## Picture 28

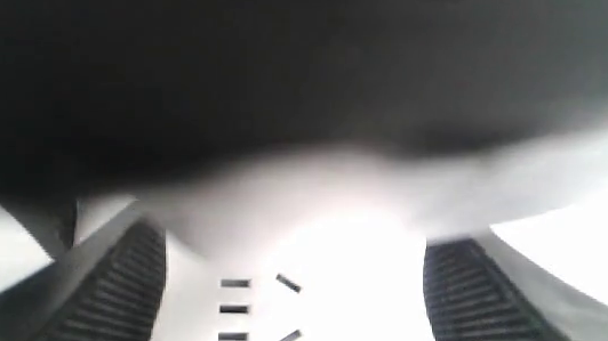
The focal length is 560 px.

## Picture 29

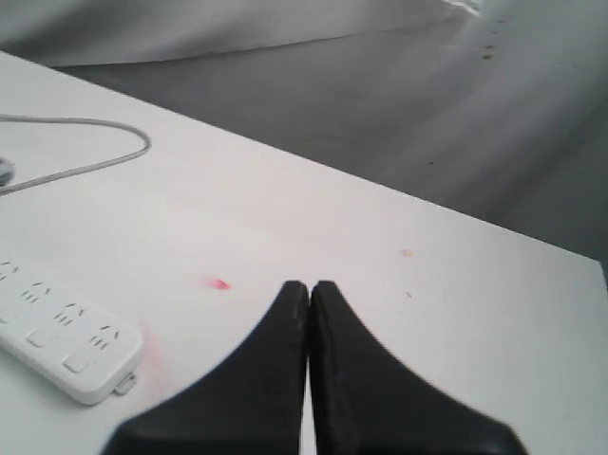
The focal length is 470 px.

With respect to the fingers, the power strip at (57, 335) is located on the left.
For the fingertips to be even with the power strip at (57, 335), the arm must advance 25.1 cm.
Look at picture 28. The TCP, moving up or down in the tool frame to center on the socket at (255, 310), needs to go 2.6 cm down.
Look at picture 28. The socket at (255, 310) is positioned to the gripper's left.
